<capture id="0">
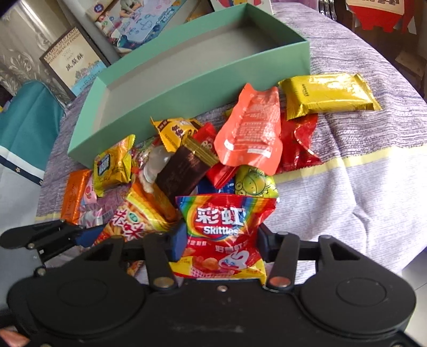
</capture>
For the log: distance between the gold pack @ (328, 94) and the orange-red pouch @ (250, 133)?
Estimated: 10.4 cm.
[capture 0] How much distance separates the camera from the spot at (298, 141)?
I'd estimate 16.3 cm.
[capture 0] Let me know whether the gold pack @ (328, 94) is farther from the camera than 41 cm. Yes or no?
no
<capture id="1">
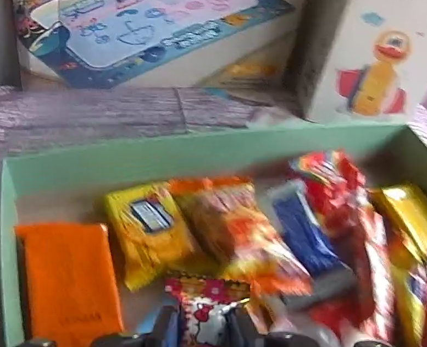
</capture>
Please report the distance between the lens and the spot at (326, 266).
It's roughly 28.7 cm from the lens.
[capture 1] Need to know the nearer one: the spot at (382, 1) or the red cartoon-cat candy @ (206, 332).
The red cartoon-cat candy @ (206, 332) is the nearer one.
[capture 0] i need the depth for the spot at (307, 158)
16.3 cm.
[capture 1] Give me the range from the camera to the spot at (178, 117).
Maybe 42.7 cm.
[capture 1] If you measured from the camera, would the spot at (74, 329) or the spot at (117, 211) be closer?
That's the spot at (74, 329).
